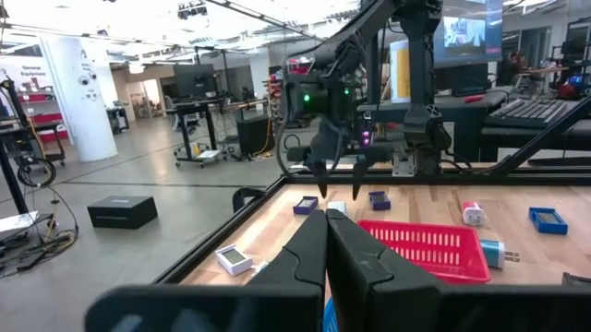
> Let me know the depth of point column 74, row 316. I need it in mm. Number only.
1601
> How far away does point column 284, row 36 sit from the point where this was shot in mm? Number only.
4970
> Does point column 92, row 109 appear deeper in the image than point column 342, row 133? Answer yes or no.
Yes.
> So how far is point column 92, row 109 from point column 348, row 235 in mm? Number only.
5972
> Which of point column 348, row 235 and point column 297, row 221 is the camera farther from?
point column 297, row 221
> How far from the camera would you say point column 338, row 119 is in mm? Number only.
501
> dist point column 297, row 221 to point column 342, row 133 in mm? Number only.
202
